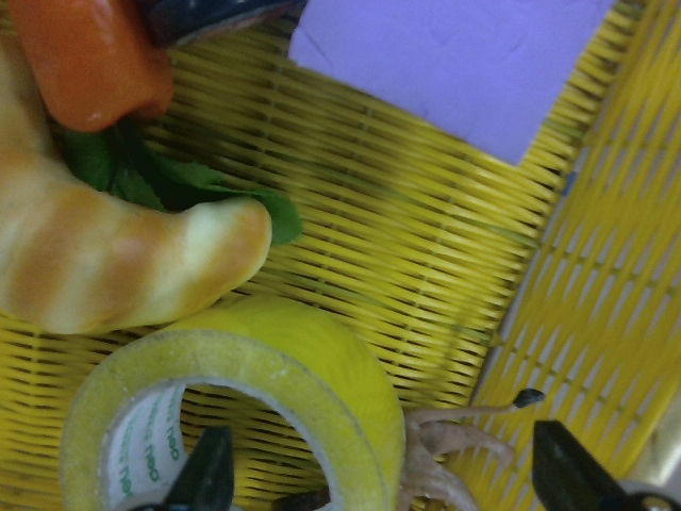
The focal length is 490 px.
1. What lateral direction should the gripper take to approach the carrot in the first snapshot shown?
Left.
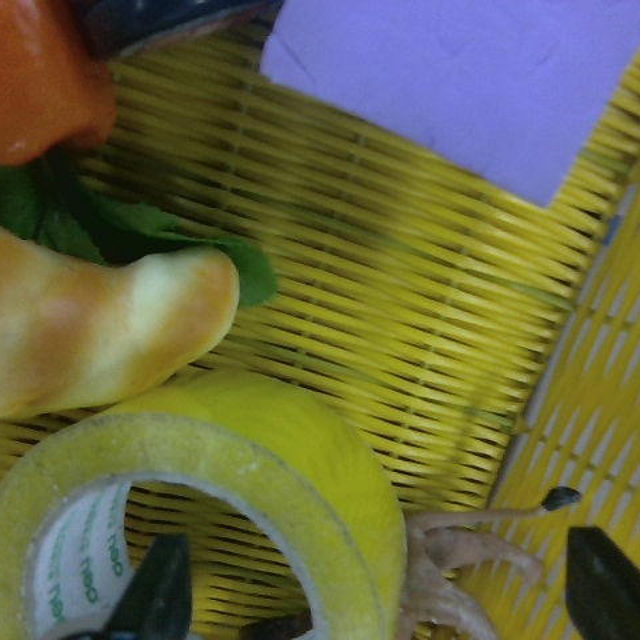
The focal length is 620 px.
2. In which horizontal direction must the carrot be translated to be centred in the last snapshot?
Right.
